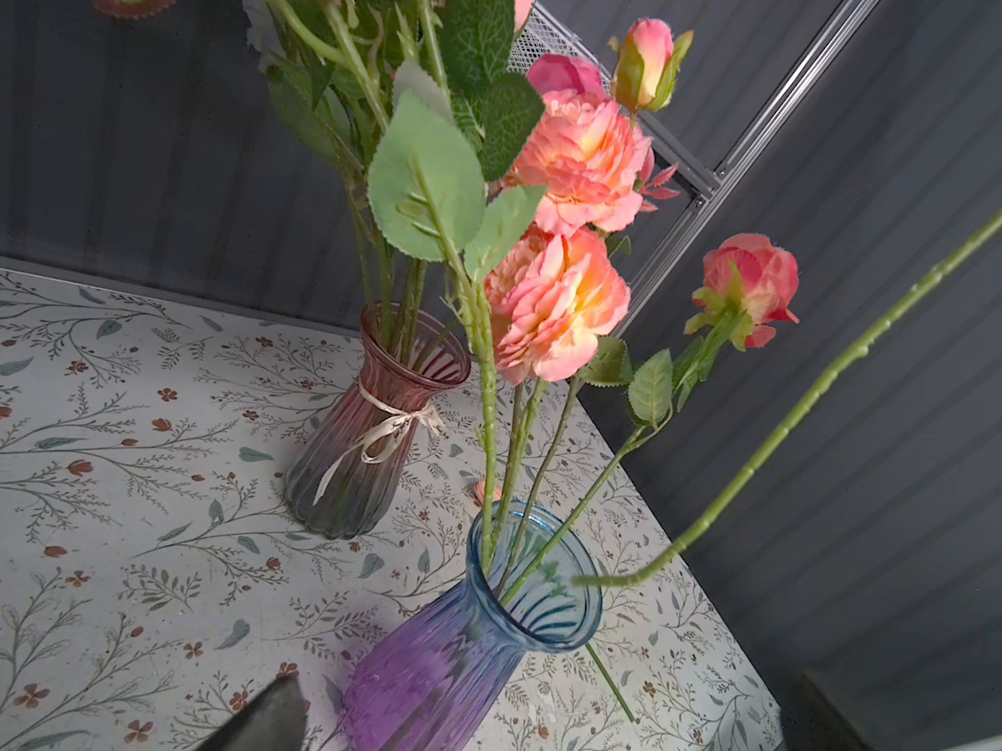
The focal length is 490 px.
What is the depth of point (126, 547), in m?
0.381
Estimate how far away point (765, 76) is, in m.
0.799
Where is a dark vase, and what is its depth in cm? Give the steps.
Pixel: (338, 505)
Opposite edges: (327, 536), (428, 315)
Size in the image = sqrt((428 - 327)**2 + (536 - 315)**2) = 243 px
Real size ~ 22.3 cm
Depth = focal length * real size / size in the image = 490 * 22.3 / 243 = 45.0 cm
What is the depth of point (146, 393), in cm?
47.7
